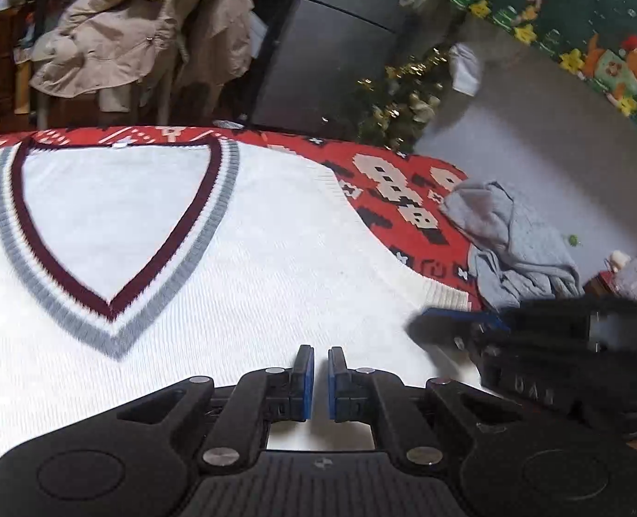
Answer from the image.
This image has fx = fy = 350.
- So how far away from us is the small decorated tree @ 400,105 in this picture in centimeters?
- 120.7cm.
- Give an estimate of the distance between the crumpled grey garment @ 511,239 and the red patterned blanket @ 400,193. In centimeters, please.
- 12.3cm.
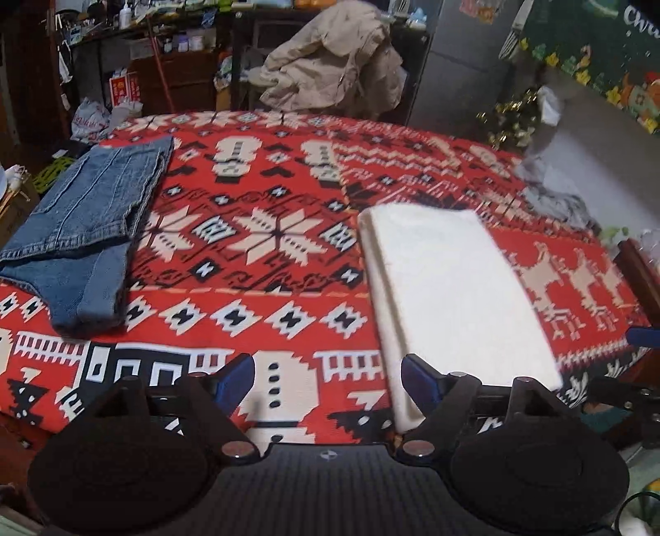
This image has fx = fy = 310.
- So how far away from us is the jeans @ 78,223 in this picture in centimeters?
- 22.7cm.
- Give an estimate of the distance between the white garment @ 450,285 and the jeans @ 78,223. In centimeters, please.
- 35.4cm.
